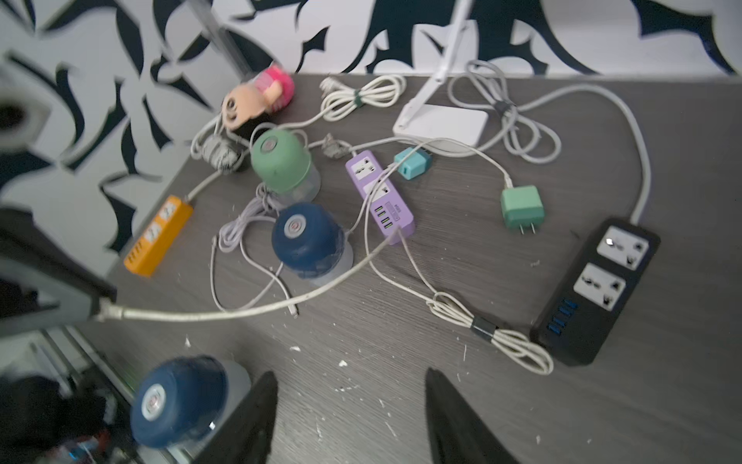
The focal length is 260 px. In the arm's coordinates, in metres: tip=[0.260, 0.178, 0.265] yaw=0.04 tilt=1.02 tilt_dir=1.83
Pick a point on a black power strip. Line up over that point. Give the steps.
Black power strip: pixel (578, 318)
Where the gripper would land: (429, 390)
Gap right in the picture ≈ 0.157 m
Gap up in the picture ≈ 0.059 m
Picture right, in the arm's axes = (cos(yaw), sin(yaw)) = (cos(0.04), sin(0.04)) = (0.999, 0.040)
Picture up, in the arm's axes = (-sin(yaw), cos(yaw)) = (-0.040, 0.999)
Move = gap right × picture right + gap up × picture up = 0.157 × (0.999, 0.040) + 0.059 × (-0.040, 0.999) = (0.154, 0.065) m
Goal = tip + move = (0.260, 0.178) + (0.154, 0.065) = (0.414, 0.243) m
Distance to move = √(0.154² + 0.065²) = 0.167 m
Lined up to begin with (within 0.02 m)? 0.167 ≥ 0.02, so no
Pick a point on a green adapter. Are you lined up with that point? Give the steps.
Green adapter: pixel (521, 203)
Where the gripper would land: (429, 390)
Gap right in the picture ≈ 0.143 m
Gap up in the picture ≈ 0.192 m
Picture right, in the arm's axes = (cos(yaw), sin(yaw)) = (cos(0.04), sin(0.04)) = (0.999, 0.040)
Picture up, in the arm's axes = (-sin(yaw), cos(yaw)) = (-0.040, 0.999)
Move = gap right × picture right + gap up × picture up = 0.143 × (0.999, 0.040) + 0.192 × (-0.040, 0.999) = (0.135, 0.198) m
Goal = tip + move = (0.260, 0.178) + (0.135, 0.198) = (0.395, 0.376) m
Distance to move = √(0.135² + 0.198²) = 0.240 m
Lined up (within 0.02 m)? 0.240 ≥ 0.02, so no
